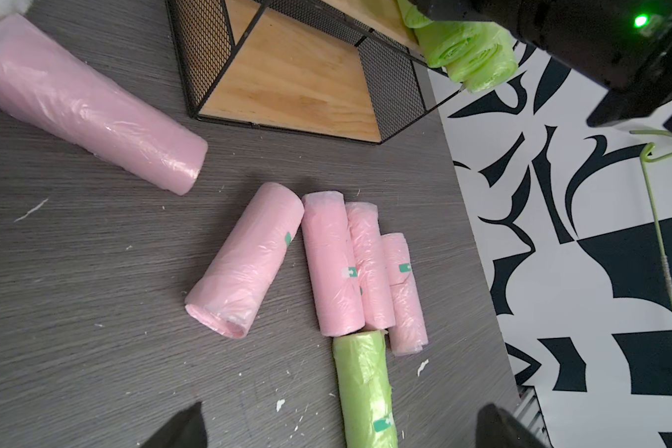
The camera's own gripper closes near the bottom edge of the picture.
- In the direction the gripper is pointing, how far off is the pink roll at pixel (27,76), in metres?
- Roughly 0.164 metres.
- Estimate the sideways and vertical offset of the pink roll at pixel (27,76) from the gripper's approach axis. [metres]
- Move 0.191 metres left and 0.081 metres up.
